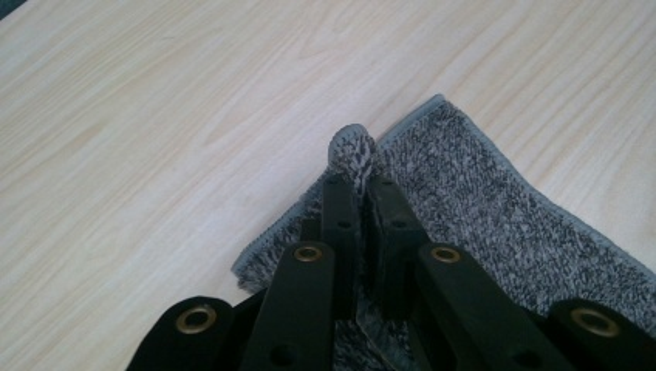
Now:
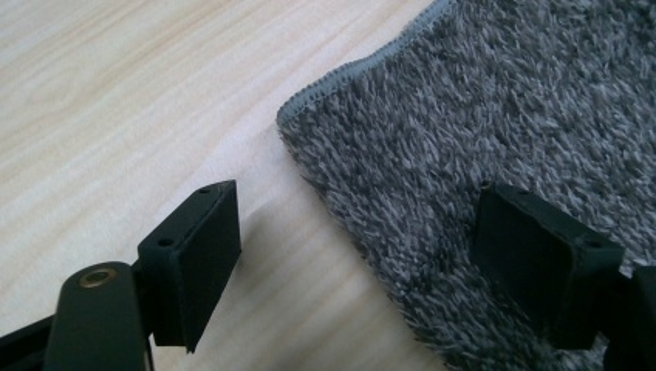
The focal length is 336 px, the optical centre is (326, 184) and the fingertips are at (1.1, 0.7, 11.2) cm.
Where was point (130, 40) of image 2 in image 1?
[151, 203]
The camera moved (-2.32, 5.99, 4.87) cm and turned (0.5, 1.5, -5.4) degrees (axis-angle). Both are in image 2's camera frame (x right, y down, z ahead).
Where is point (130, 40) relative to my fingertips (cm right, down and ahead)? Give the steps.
In image 1: (151, 203)
Lens distortion: small
With the camera's turn undone = (151, 203) rotated by (-0.5, -1.5, 5.4) degrees = (138, 189)
Parallax in y = 189 - 40 = 149 px
Pixels from centre = 189 - 184 = 5 px
Depth = (focal length * move down - pixels from centre * move ahead) / parallax = (336 * 5.99 - 5 * 4.87) / 149 = (2012.64 - 24.35) / 149 = 1988.29 / 149 = 13.3 cm
Right of the camera = (x - centre x) * depth / focal length = (130 - 326) * 13.3 / 336 = -7.8 cm
Down from the camera = (y - centre y) * depth / focal length = (40 - 184) * 13.3 / 336 = -5.7 cm
From the fingertips = (right, down, depth) - fingertips = (-7.8, -5.7, 13.3) - (1.1, 0.7, 11.2) = (-8.9, -6.4, 2.1) cm
Between the fingers? no
